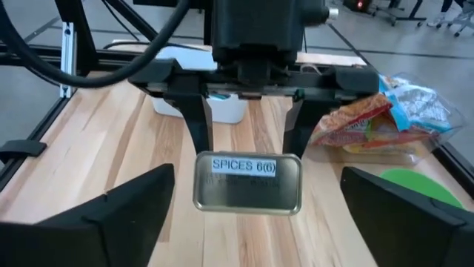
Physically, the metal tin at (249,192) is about 5.8 cm in length.
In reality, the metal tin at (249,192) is 3.2 cm wide.
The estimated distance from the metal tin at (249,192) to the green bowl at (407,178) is 35.4 cm.
